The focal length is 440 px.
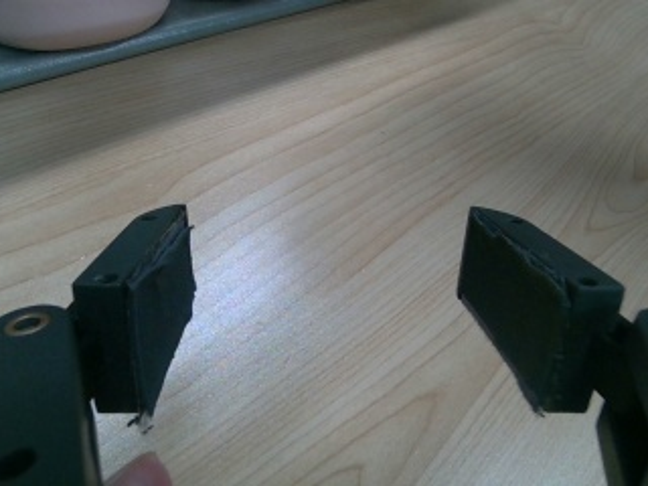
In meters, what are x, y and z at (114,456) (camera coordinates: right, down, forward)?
(-0.061, 0.062, 0.124)

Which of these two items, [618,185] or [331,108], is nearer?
[331,108]

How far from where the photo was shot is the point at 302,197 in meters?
0.193

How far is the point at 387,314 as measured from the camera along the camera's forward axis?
0.177m

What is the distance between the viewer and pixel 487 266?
0.099 m

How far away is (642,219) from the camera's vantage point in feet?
0.856

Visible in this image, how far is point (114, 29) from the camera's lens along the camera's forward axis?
17.8 cm

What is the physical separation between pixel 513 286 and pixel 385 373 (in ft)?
0.280

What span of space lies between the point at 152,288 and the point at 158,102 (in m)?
0.144

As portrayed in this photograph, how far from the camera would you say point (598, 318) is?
0.076 metres

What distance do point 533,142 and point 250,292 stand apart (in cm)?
20.0

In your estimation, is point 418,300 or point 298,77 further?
point 298,77

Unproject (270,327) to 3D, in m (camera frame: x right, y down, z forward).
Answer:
(-0.020, 0.031, 0.159)

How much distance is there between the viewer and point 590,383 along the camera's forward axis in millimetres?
79

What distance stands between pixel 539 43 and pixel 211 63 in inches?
9.94

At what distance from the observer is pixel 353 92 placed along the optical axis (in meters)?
0.241

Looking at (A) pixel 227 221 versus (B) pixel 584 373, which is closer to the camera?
(B) pixel 584 373
